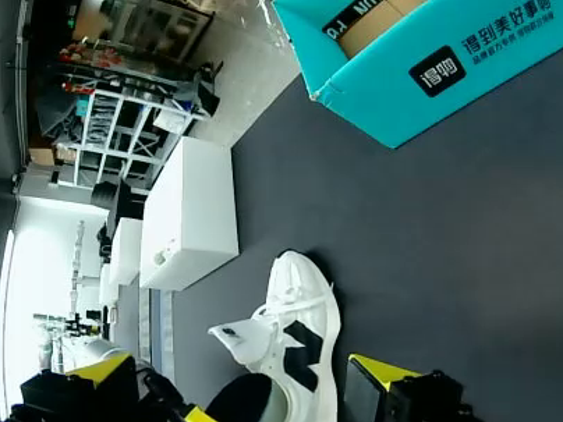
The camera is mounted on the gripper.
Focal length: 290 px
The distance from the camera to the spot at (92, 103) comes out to 273.7 centimetres.
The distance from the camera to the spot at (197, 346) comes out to 73.5 centimetres.
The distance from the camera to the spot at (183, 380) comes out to 76.9 centimetres.
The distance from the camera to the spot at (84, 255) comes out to 363.6 centimetres.
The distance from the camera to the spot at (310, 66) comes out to 32.9 centimetres.
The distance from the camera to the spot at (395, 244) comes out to 35.4 centimetres.
